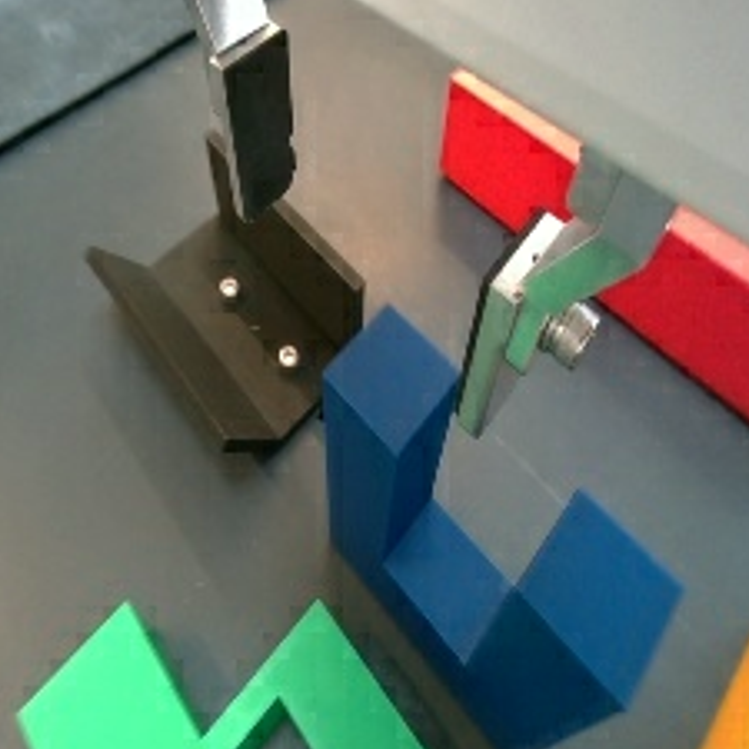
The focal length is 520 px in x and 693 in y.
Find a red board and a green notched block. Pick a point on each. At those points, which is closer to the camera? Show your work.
Red board: at (704, 301), depth ≈ 24.8 cm
Green notched block: at (111, 734), depth ≈ 17.9 cm
Compare the depths: 17.9 < 24.8
Closer: green notched block
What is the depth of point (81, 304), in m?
0.301
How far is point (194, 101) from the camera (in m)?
0.382
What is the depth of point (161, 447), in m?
0.261
